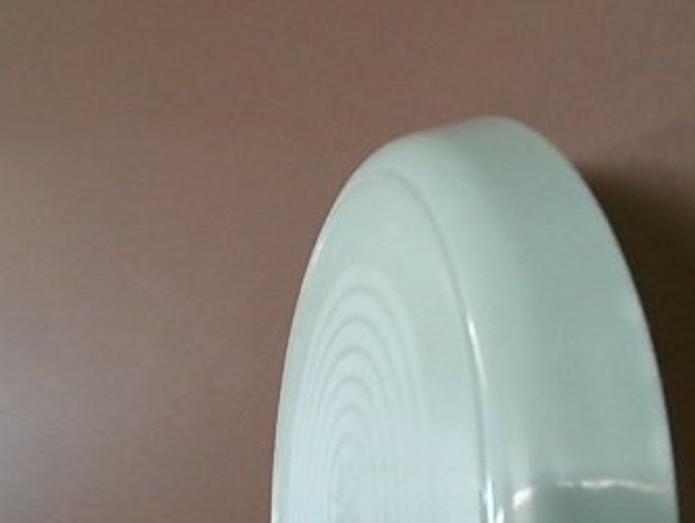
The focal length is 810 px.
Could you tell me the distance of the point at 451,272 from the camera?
0.134 meters

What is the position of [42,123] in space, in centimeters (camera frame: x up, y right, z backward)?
(6.7, -14.9, -41.0)

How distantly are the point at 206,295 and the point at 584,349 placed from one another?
0.225 metres

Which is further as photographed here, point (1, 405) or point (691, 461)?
point (1, 405)

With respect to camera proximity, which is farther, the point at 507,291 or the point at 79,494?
the point at 79,494

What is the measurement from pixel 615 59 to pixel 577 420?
0.423ft

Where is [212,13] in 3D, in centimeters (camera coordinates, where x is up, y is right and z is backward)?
(9.8, -5.3, -32.7)

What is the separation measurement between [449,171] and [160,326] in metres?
0.220

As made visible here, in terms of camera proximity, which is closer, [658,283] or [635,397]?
[635,397]

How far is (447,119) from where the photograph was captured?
24.8 centimetres

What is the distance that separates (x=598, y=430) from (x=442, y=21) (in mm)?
172

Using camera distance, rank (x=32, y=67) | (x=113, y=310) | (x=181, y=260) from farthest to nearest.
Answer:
(x=32, y=67), (x=113, y=310), (x=181, y=260)

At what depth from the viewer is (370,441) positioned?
16.3cm

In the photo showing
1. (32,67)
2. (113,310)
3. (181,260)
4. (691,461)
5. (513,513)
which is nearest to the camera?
(513,513)

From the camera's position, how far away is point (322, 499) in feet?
0.633

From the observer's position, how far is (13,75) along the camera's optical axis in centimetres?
43.0

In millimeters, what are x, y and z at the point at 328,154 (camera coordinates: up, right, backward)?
(37, -6, -281)

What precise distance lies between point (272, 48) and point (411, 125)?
75 millimetres

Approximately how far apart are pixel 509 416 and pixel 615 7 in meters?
0.139

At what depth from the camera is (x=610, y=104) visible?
0.208m

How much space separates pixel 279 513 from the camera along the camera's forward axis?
0.762 feet

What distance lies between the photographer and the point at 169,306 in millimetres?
338

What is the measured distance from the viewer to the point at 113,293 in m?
0.364
